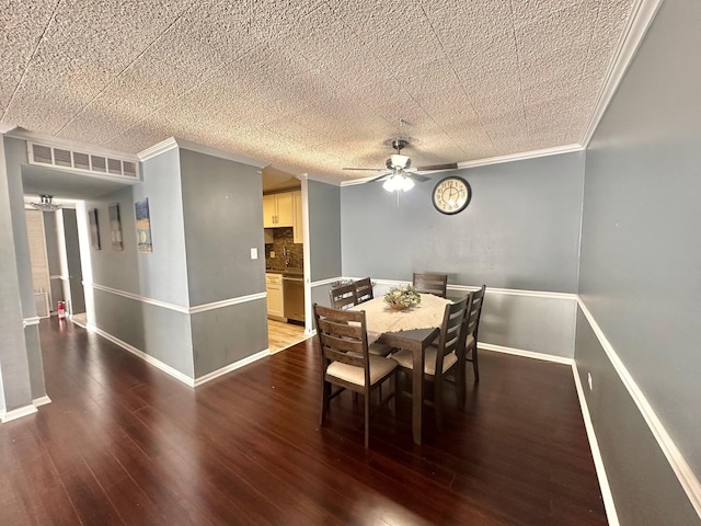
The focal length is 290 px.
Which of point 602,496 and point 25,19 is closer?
point 25,19

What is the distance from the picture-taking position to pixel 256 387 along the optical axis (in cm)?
285

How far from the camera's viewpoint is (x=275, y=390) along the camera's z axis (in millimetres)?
2781

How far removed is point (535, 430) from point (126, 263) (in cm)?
462

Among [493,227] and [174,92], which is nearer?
[174,92]

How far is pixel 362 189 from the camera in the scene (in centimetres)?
456

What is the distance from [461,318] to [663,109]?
1588mm

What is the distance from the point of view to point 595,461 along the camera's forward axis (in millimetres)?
1811

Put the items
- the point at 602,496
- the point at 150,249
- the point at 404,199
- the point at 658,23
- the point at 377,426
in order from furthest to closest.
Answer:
the point at 404,199 > the point at 150,249 > the point at 377,426 > the point at 602,496 > the point at 658,23

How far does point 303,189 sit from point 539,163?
9.75ft

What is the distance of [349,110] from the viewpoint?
2102 millimetres

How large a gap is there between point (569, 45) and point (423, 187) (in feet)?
8.31

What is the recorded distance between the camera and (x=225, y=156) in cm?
308

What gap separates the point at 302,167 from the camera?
12.2 ft

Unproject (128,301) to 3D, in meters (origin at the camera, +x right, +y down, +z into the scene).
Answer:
(-2.85, 0.50, 3.69)

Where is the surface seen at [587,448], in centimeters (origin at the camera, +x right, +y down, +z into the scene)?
(159, 125, 193)

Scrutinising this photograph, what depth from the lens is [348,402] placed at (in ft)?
8.43

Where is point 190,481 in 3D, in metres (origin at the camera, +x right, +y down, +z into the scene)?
(-0.98, 1.33, 1.75)

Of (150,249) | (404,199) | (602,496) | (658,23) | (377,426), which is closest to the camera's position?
(658,23)

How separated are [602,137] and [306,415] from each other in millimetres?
3112

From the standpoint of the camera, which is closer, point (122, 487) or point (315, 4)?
point (315, 4)

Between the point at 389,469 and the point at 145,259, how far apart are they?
10.8 feet

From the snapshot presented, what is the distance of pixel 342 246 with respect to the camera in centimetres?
487
